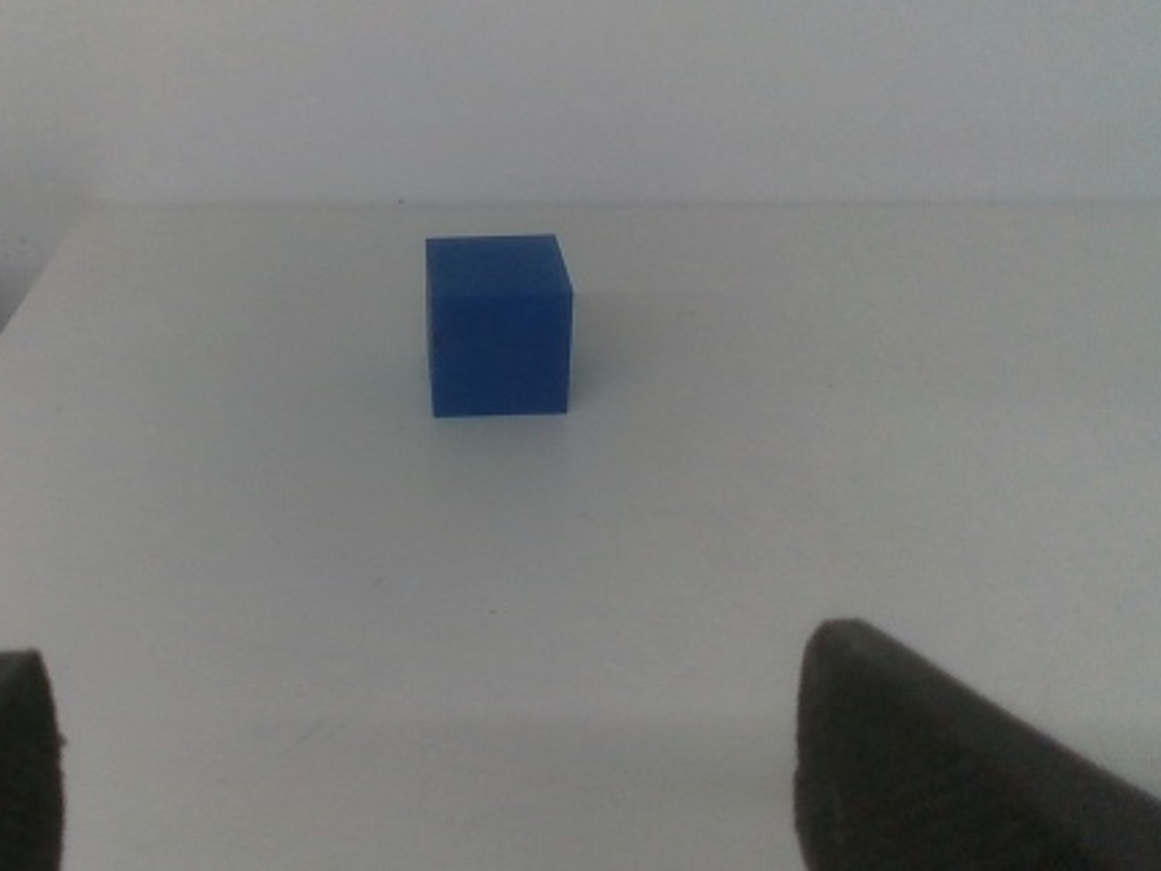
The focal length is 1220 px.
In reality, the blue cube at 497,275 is 5 centimeters wide.
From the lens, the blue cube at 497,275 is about 44 centimeters away.
